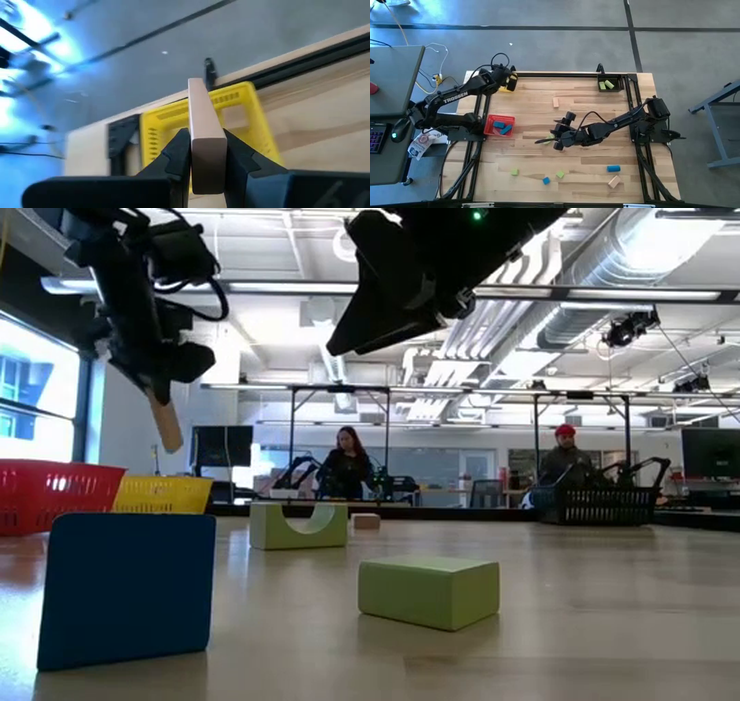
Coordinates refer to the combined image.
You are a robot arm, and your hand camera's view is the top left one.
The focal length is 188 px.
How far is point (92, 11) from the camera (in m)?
2.258
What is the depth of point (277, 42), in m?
1.259
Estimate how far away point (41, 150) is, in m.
1.555
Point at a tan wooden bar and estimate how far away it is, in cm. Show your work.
Pixel: (203, 130)
Edge pixels: (190, 136), (224, 135)
Size in the image = sqrt((224 - 190)^2 + (136 - 135)^2) = 34 px
Physical size: about 1.4 cm
Depth = focal length * physical size / size in the image = 188 * 1.4 / 34 = 7.7 cm
